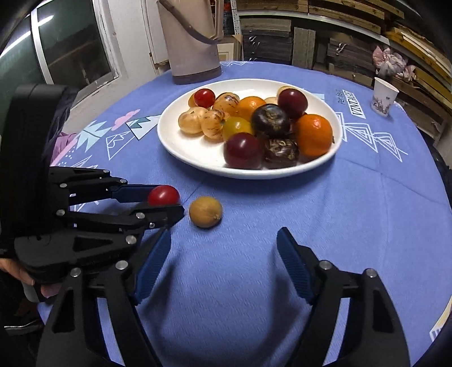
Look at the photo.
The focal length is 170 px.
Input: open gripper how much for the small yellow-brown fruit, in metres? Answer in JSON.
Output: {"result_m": 0.029}
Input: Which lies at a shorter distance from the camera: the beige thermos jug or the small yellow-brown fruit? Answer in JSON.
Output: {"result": "small yellow-brown fruit"}
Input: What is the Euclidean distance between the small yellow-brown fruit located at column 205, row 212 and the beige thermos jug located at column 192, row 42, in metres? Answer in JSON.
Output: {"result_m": 0.448}
